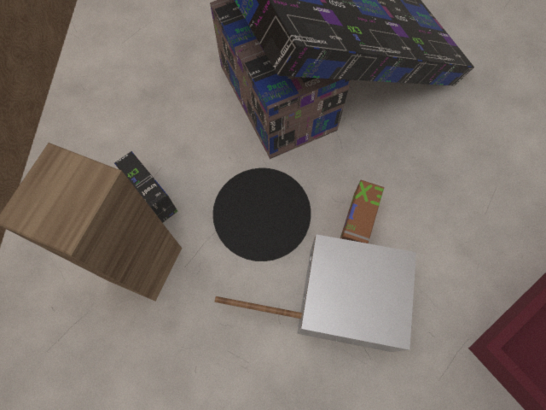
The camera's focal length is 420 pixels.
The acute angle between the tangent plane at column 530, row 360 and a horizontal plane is 0°.
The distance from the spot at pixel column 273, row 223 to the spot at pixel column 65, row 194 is 7.2 inches.
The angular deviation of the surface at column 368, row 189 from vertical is 90°.
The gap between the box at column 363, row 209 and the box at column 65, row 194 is 5.2 inches.
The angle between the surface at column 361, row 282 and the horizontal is 0°.
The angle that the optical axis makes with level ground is 69°.
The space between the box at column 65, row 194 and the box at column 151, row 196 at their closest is 0.5 inches.
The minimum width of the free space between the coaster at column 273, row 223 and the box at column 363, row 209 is 1.1 inches.
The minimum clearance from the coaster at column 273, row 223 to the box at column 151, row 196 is 1.2 inches.
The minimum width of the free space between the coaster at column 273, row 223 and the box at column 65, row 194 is 1.2 inches.
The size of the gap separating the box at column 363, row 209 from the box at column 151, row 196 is 5.6 inches.
